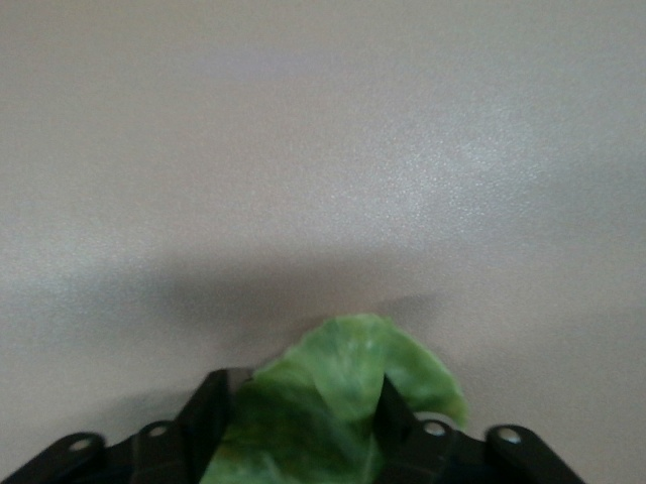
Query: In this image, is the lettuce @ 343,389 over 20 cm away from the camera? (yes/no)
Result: no
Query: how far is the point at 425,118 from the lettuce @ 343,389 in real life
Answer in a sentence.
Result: The distance from the lettuce @ 343,389 to the point at 425,118 is 10.2 cm.
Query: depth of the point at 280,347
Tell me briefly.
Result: The point at 280,347 sits 15.1 cm from the camera.
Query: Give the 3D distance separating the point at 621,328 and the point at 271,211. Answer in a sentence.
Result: In the real scene, the point at 621,328 and the point at 271,211 are separated by 13.9 cm, point to point.
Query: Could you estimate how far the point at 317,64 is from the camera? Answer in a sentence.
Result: From the lens, the point at 317,64 is about 14.8 cm away.
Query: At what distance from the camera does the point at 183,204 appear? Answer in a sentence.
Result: The camera sees the point at 183,204 at a depth of 15.2 cm.
